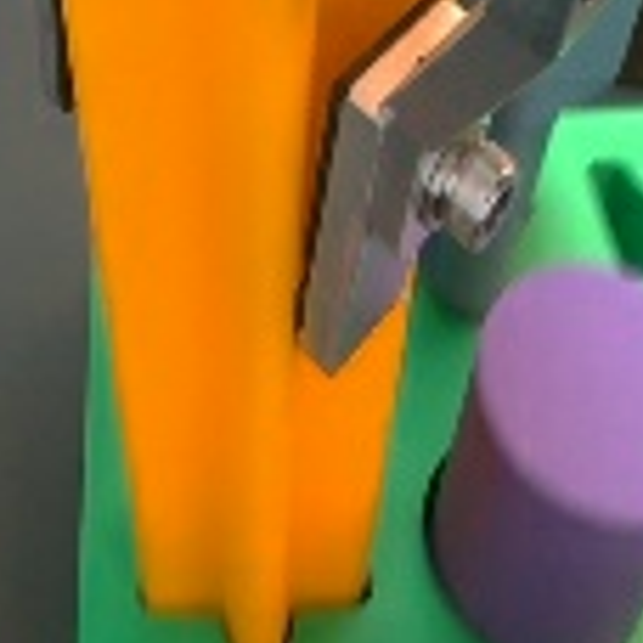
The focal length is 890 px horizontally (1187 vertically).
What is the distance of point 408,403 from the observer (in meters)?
0.247

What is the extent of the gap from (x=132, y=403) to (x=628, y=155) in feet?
0.637

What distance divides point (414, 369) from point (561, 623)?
0.071 meters

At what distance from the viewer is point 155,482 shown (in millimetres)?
186

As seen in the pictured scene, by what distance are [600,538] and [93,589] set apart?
0.113m

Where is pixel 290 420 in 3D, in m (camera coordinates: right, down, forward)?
(-0.006, 0.014, 0.171)

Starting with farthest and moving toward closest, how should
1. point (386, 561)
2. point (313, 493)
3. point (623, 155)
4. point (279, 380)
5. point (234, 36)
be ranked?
1. point (623, 155)
2. point (386, 561)
3. point (313, 493)
4. point (279, 380)
5. point (234, 36)

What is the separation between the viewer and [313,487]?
18.9 centimetres

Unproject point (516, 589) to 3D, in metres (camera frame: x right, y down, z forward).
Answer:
(0.041, 0.043, 0.198)

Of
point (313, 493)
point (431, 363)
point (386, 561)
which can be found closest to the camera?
point (313, 493)

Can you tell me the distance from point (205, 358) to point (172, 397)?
0.037 ft

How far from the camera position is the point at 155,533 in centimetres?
19.4

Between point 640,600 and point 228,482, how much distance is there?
8.8 centimetres

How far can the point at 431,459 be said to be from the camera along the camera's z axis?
238 millimetres

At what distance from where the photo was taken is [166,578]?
0.203 m

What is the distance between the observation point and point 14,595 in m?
0.259

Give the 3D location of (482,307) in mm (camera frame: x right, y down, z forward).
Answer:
(43, -3, 258)

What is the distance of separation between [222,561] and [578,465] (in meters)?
0.075

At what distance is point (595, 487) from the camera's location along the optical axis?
7.08 inches

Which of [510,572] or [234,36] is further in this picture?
[510,572]

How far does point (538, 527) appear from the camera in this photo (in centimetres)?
18.4

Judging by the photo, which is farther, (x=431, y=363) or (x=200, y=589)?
(x=431, y=363)
